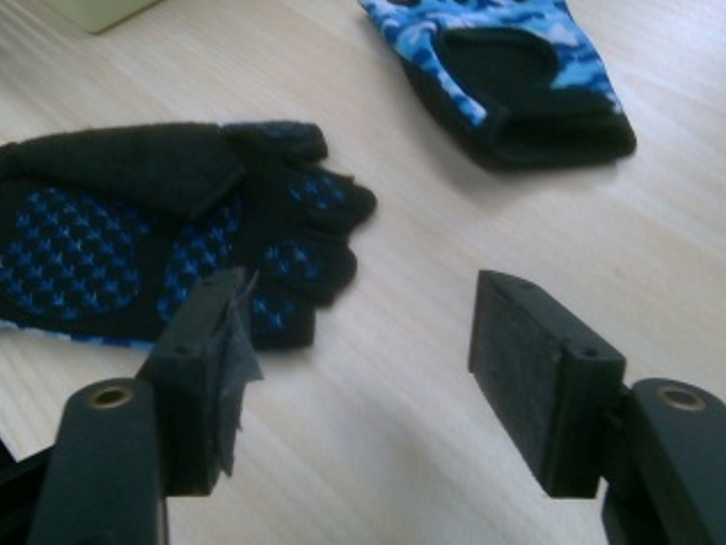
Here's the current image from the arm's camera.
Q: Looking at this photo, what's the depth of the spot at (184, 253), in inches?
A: 5.7 in
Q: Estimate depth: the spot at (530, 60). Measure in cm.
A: 20.7 cm
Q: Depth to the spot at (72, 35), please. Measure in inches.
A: 8.2 in
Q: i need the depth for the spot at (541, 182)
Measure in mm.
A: 185 mm
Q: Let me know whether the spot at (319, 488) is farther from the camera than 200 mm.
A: no
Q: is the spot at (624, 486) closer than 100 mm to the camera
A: yes
